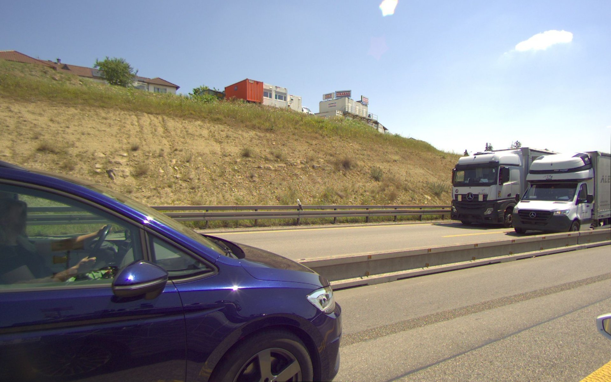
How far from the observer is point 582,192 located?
508 inches

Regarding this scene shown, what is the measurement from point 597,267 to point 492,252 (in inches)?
77.9

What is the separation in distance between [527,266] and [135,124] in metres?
21.2

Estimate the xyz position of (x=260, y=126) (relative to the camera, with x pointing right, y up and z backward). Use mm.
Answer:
(-3881, 5247, -25771)

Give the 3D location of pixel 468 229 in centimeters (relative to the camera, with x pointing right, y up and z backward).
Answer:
(684, -148, -1335)

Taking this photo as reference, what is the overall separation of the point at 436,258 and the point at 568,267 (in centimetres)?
300

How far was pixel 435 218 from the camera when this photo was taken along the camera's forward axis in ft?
59.6

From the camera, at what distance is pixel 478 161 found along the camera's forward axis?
636 inches

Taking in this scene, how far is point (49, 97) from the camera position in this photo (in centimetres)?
1918

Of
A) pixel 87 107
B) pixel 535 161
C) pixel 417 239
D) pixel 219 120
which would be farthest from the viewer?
pixel 219 120

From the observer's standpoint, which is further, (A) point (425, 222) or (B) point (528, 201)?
(A) point (425, 222)

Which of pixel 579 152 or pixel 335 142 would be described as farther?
pixel 335 142

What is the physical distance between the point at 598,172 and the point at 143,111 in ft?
83.3

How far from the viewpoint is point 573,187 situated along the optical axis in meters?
13.0

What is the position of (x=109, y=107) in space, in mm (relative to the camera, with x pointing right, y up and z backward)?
(-13137, 5488, -20745)

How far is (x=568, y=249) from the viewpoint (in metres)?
8.86

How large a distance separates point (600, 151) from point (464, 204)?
573 centimetres

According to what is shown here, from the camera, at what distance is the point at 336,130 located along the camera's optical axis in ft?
101

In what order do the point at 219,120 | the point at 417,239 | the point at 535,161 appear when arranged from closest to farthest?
the point at 417,239
the point at 535,161
the point at 219,120

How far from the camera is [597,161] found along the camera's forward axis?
41.6 feet

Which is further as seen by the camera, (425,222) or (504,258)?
(425,222)

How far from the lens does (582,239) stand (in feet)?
32.3

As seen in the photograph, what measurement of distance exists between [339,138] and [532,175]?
17644mm
